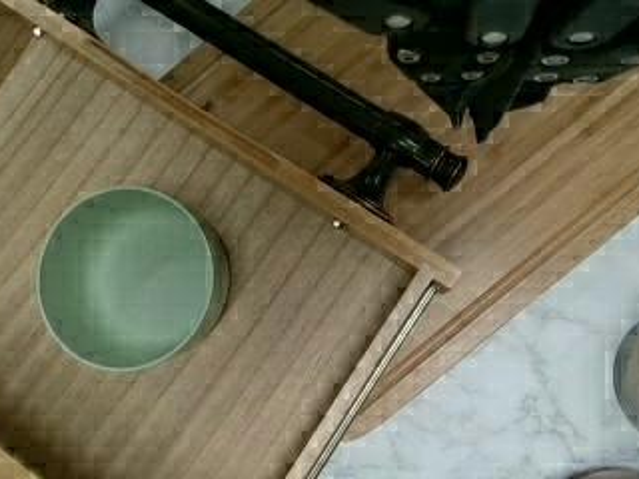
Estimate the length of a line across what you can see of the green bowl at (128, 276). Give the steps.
Actual span ≈ 11.6 cm
Edge pixels: (90, 198), (169, 357)
Span in pixels = √((169 − 90)² + (357 − 198)²) = 178 px
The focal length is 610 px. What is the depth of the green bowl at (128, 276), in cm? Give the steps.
Depth = focal length × actual span ÷ span in pixels = 610 × 11.6 ÷ 178 = 39.8 cm
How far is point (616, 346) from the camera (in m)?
0.421
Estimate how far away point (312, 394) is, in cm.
41.3
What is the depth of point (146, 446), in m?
0.419
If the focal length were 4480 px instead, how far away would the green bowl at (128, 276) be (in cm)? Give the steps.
Depth = focal length × actual span ÷ span in pixels = 4480 × 11.6 ÷ 178 = 292.0 cm
